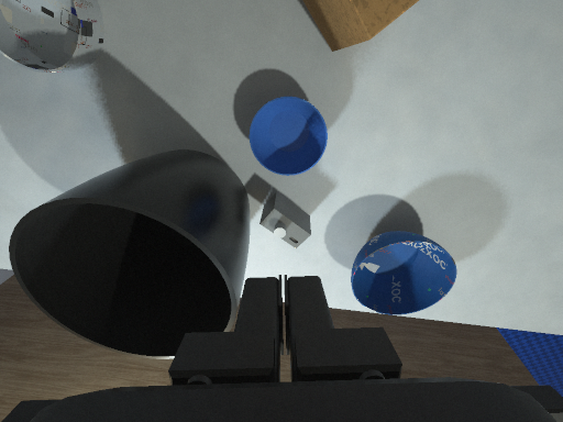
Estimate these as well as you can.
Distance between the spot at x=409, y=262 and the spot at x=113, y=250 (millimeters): 424
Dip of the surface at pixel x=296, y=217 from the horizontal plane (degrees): 89
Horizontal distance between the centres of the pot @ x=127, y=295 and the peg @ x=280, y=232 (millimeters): 129
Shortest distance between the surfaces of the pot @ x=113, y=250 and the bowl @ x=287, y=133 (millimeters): 41
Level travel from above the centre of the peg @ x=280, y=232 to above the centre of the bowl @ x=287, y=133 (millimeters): 111
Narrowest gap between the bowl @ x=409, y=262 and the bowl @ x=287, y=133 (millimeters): 134
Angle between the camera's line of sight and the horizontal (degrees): 60
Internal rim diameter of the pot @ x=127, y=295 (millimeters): 186
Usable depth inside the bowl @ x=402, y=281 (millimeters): 57
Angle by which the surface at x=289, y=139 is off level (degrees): 0
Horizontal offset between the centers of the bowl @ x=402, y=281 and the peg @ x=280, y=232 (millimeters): 182
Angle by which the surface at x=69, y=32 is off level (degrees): 0
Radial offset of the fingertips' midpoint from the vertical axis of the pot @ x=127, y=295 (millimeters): 171
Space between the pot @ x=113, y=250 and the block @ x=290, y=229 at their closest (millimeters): 12
